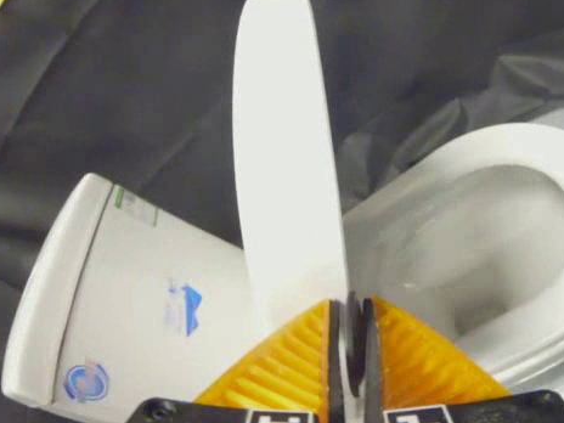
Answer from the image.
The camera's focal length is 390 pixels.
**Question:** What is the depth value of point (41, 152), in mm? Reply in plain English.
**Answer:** That's 822 millimetres.

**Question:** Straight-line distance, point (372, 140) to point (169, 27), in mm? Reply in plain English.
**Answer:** The distance is about 593 millimetres.

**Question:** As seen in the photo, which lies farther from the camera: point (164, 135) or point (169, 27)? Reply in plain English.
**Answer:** Point (164, 135), by depth.

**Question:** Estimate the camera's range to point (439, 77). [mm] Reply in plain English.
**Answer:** Estimated at 830 millimetres.

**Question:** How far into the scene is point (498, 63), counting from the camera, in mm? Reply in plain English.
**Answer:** I'd say 792 millimetres.

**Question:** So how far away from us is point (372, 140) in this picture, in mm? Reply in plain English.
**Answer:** Close to 977 millimetres.

